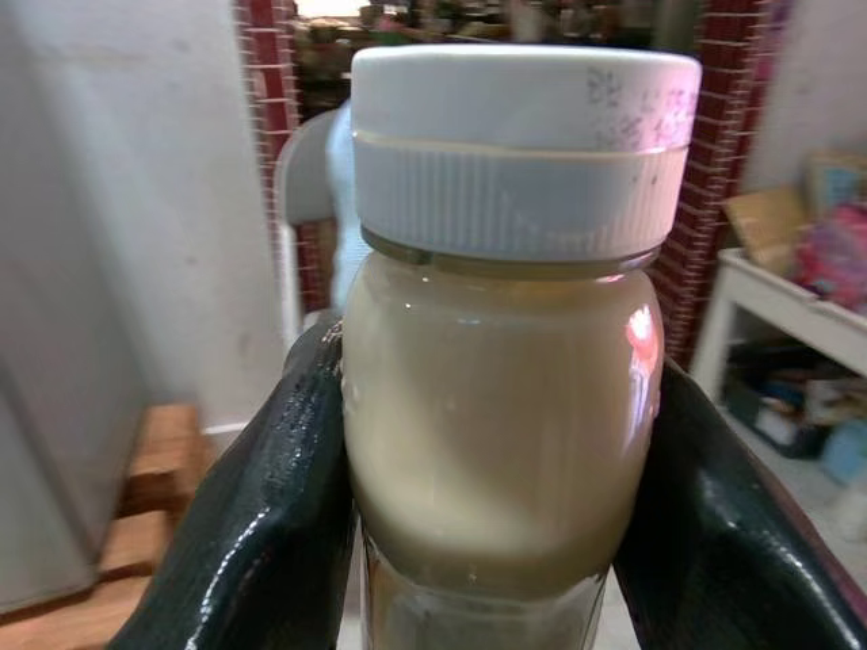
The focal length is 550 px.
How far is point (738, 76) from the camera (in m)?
1.086
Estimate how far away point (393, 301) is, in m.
0.061
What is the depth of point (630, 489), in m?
0.064
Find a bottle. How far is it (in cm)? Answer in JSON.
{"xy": [470, 522], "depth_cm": 5.9}
